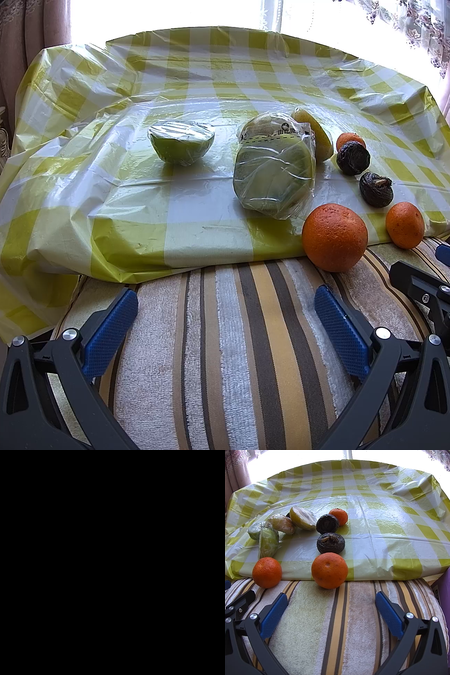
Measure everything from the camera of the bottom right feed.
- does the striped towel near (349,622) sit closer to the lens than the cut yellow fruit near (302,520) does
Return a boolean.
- true
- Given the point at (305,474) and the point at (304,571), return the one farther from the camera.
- the point at (305,474)
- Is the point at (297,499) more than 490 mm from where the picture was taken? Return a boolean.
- false
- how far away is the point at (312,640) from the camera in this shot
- around 73 mm
